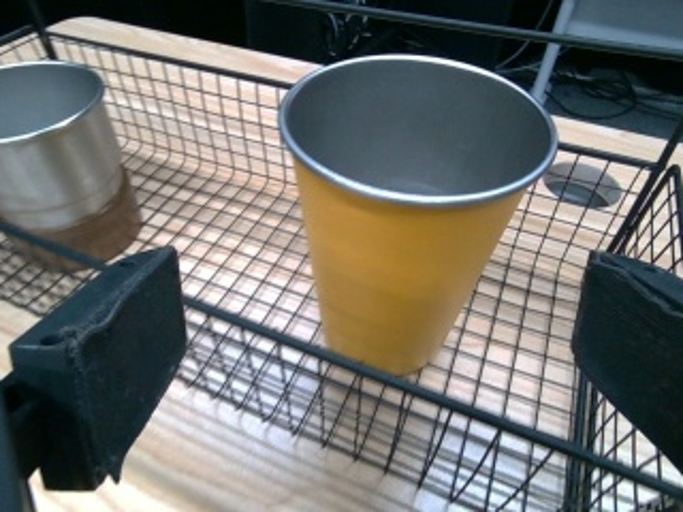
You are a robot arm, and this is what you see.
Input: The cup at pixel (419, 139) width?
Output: about 73 mm
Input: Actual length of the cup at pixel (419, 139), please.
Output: about 102 mm
